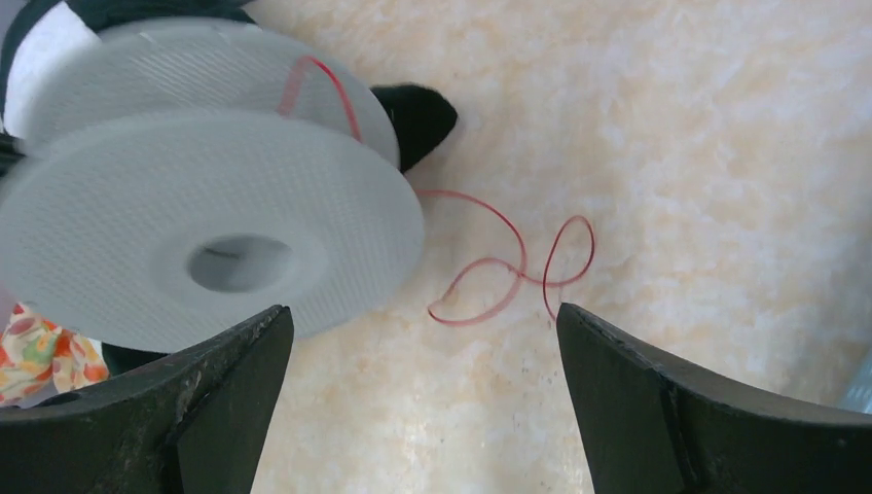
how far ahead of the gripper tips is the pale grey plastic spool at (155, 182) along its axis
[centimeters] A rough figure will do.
about 5cm

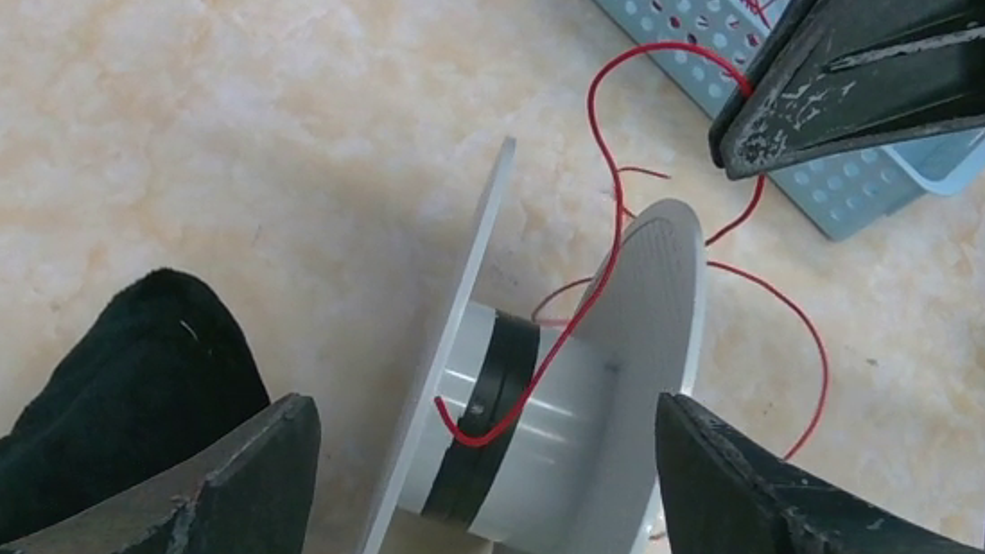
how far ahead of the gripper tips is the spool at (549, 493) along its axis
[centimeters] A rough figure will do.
about 4cm

